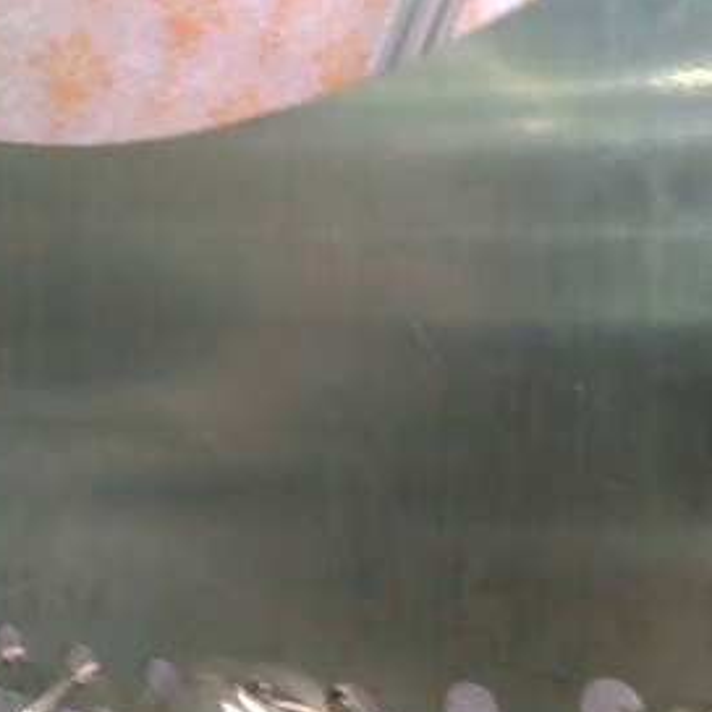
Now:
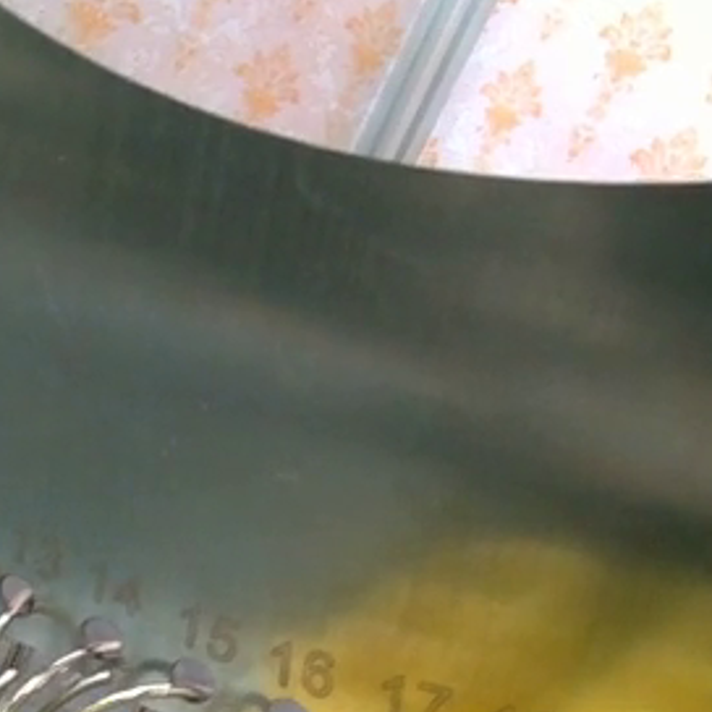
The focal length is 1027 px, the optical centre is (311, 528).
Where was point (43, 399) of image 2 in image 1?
moved
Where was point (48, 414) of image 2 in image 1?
moved
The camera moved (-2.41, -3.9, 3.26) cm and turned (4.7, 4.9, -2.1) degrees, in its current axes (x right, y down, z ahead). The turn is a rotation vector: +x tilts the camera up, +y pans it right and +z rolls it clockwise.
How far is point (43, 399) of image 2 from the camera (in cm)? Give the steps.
In image 1: it moved, so can't triangulate
Depth by eye ~ 8.9 cm
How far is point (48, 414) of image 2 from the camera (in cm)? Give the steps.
In image 1: it moved, so can't triangulate
Depth by eye ~ 8.9 cm
